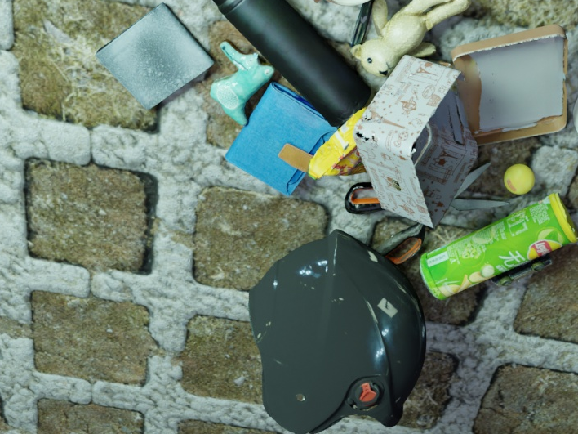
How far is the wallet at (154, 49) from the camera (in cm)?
93.4
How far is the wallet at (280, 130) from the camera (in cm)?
98.0
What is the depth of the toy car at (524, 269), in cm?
107.1
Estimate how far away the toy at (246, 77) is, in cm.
94.0
